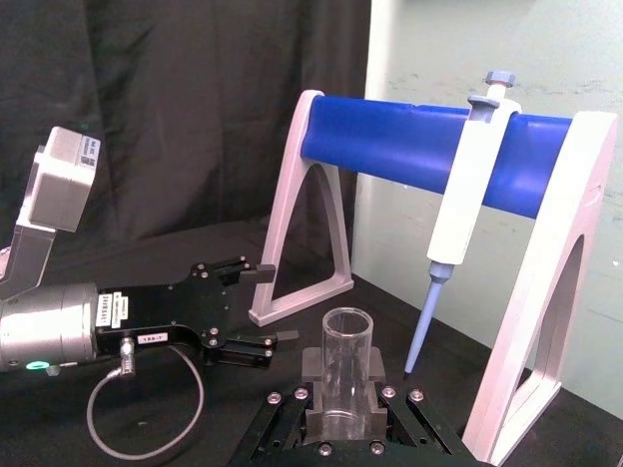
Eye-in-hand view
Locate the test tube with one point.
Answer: x=347, y=357
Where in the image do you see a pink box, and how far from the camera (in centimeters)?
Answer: I don't see a pink box.
